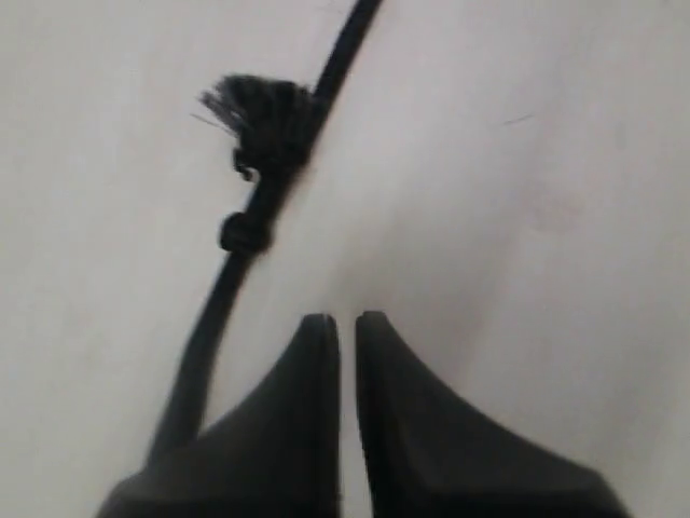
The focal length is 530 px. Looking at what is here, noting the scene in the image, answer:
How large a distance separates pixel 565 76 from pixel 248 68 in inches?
4.89

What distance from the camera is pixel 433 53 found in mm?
210

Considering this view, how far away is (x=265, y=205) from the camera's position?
0.701ft

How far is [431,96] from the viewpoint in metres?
0.210

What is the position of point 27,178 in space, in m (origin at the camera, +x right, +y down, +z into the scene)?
(-0.133, -0.024, 0.226)

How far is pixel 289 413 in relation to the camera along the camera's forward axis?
0.075 m

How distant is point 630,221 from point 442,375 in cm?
9.3

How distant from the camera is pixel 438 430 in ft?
0.229

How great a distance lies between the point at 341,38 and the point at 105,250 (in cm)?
13.1

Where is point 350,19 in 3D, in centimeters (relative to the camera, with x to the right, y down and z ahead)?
(0.3, -8.5, 21.1)

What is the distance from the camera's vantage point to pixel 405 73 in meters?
0.211

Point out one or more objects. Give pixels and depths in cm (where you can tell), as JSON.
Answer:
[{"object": "frayed knot", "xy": [264, 114], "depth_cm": 20.4}, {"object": "cord", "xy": [232, 276]}]

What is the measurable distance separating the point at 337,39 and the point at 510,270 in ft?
0.373

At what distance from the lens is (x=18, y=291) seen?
229mm

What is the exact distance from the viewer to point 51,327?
228 millimetres
